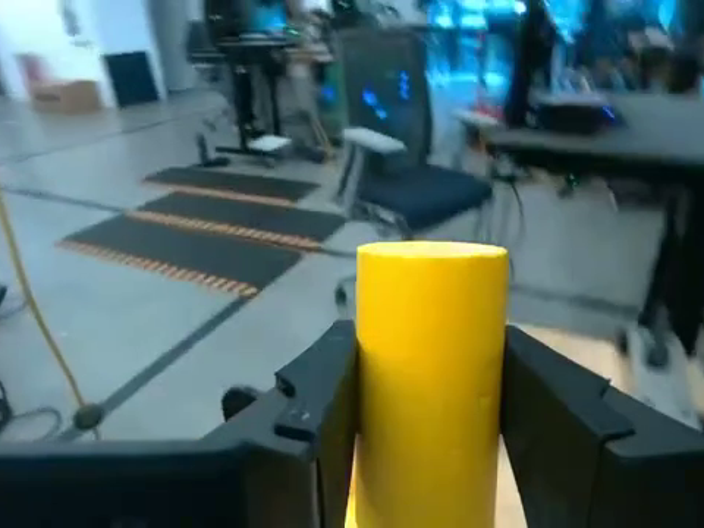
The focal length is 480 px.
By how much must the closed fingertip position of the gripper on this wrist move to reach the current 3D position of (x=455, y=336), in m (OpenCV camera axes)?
(0.000, -0.008, -0.027)

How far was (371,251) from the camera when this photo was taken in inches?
3.44

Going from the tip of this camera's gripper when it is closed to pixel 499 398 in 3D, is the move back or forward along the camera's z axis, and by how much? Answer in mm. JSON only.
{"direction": "back", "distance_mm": 20}

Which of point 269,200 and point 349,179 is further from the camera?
point 269,200

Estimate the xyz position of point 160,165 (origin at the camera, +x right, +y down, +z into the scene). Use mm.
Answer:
(-1578, -820, 4048)

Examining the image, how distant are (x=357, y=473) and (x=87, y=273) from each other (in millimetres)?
2689

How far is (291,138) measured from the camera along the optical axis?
4.292 m

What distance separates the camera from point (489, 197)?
74.69 inches

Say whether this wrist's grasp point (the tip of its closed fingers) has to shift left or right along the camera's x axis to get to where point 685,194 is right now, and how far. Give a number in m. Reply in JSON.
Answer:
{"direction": "right", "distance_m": 0.521}

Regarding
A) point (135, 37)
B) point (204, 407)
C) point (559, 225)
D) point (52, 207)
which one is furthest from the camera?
point (135, 37)

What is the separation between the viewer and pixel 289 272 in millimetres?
2380

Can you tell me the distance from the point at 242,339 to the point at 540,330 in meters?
1.521

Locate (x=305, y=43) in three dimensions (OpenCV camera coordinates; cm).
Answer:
(-38.4, -186.1, 405.0)

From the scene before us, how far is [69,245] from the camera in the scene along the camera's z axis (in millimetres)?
2727

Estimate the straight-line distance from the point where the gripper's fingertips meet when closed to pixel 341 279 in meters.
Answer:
2.172

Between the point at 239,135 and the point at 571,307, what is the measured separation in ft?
10.633

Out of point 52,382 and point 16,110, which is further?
point 16,110

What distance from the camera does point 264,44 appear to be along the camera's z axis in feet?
12.100

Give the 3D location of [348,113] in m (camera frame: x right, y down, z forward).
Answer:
(-0.012, -0.586, 1.866)

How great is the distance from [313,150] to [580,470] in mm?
4278

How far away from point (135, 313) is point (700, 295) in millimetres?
2026

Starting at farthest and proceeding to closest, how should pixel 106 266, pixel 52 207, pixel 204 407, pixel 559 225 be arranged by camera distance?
pixel 52 207, pixel 559 225, pixel 106 266, pixel 204 407

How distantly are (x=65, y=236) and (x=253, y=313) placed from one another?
1482 mm

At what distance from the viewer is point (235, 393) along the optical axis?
1.439ft

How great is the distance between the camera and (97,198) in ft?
11.100

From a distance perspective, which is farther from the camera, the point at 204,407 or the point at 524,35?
the point at 204,407

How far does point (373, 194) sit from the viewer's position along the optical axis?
6.059 ft
